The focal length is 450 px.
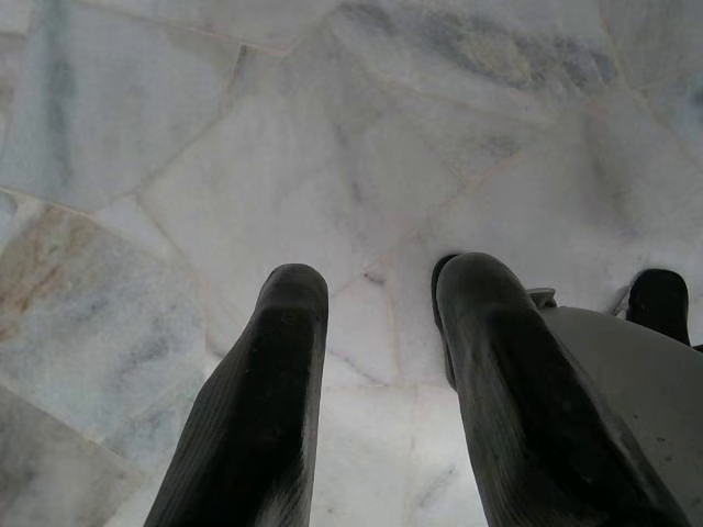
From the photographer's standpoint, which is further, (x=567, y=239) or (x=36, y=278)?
(x=36, y=278)

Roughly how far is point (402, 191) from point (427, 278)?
12.5cm

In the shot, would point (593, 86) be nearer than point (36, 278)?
Yes

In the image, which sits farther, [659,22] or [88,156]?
[88,156]

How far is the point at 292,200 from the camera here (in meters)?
0.643

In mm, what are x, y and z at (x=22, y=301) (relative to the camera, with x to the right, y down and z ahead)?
(-511, 58, 696)

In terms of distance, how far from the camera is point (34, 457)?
27.89 inches

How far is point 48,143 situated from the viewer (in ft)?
2.216

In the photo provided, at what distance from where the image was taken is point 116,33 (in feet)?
2.143

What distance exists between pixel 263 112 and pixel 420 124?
22.1 cm

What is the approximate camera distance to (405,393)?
2.111 ft

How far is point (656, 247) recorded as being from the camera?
595 millimetres

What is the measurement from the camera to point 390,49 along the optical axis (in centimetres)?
61.6

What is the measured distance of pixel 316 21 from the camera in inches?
24.52

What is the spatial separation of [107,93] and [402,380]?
59.9 centimetres

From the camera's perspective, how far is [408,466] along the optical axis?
650 millimetres

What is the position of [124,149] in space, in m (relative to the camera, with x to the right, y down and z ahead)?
(-0.337, -0.168, 0.662)

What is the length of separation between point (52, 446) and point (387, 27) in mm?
801

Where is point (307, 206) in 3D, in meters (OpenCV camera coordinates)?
(-0.067, -0.081, 0.642)

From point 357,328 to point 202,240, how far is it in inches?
10.19

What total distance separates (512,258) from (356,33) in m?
0.375
